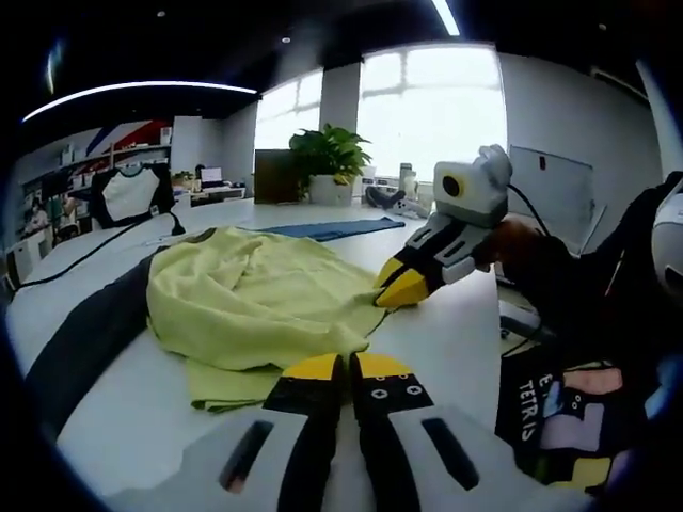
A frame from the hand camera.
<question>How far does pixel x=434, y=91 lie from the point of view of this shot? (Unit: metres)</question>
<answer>Somewhere near 1.871 m.</answer>
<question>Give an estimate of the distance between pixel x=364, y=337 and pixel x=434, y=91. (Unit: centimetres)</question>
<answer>That's roughly 269.5 cm.</answer>
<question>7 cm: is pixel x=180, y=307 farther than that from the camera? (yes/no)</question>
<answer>yes</answer>
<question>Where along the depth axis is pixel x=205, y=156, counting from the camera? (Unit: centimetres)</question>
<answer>That's 403.2 cm.</answer>
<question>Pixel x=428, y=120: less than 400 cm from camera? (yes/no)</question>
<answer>yes</answer>
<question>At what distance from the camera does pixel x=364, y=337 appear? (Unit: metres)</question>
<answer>The depth is 0.161 m.</answer>
